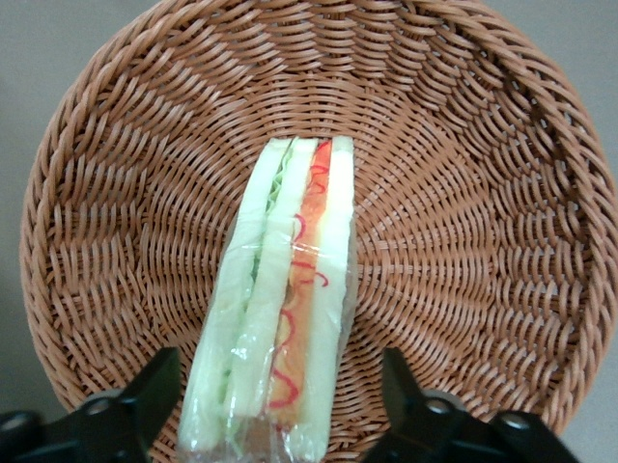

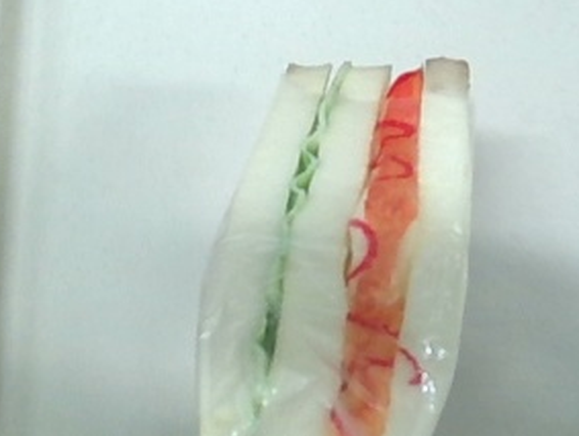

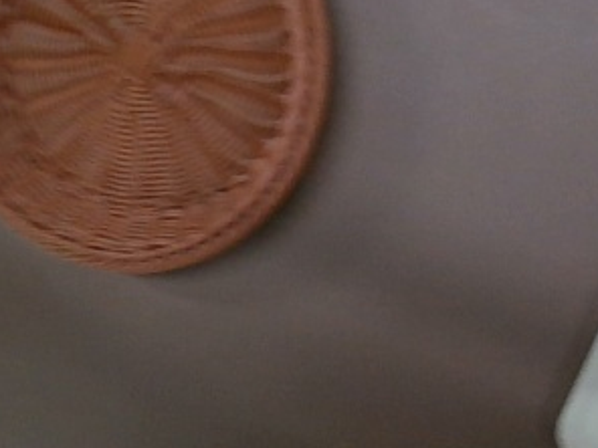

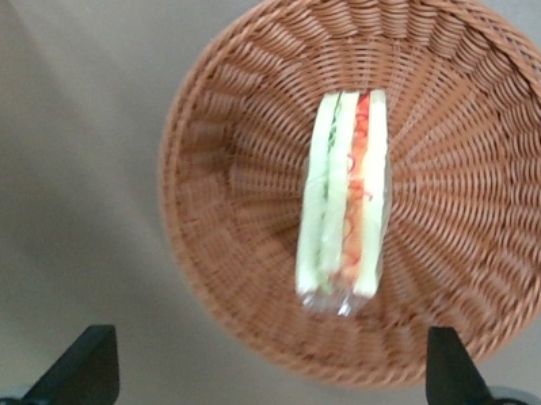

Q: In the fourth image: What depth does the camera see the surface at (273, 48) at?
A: 14.6 inches
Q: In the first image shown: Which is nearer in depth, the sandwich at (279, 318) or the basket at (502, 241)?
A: The sandwich
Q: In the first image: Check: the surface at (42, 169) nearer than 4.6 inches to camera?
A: No
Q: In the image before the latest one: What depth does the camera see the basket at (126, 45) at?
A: 23.2 inches
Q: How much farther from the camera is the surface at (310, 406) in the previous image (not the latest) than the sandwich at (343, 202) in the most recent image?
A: 11.1 inches
